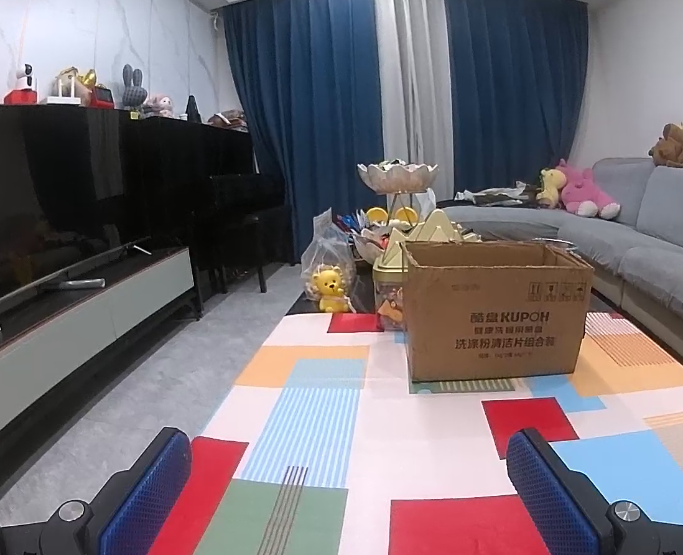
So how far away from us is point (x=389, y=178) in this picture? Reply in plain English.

From the look of it, point (x=389, y=178) is 0.838 m from the camera.

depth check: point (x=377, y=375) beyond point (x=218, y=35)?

no

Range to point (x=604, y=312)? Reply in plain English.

Point (x=604, y=312) has a depth from the camera of 0.646 m.

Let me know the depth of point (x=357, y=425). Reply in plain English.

The estimated depth of point (x=357, y=425) from the camera is 0.388 m.

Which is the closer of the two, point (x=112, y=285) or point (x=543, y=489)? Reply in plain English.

Looking at point (x=112, y=285) and point (x=543, y=489), what sits nearer the lens is point (x=543, y=489).

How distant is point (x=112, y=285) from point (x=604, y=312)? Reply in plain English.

In the real scene, point (x=604, y=312) and point (x=112, y=285) are separated by 1.533 m, point to point.

